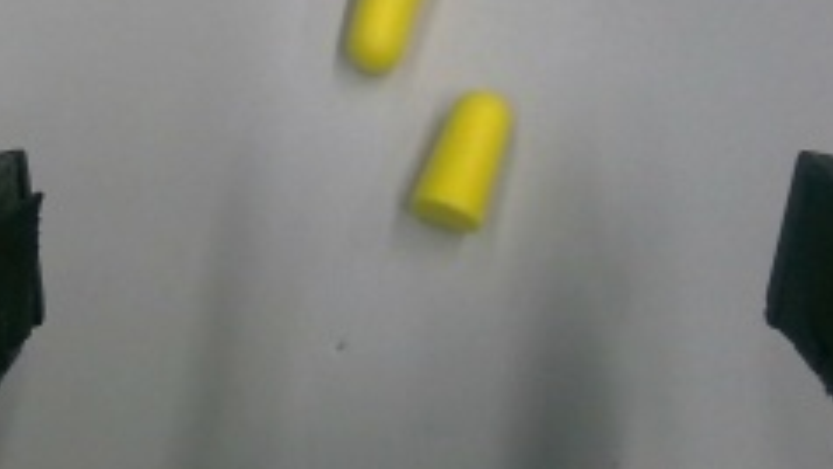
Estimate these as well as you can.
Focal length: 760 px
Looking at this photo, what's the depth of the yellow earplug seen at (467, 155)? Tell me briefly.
Close to 128 mm.

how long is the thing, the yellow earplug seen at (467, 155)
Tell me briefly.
I make the yellow earplug seen at (467, 155) about 25 mm.

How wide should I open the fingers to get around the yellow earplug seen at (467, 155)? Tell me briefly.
Somewhere near 11 mm.

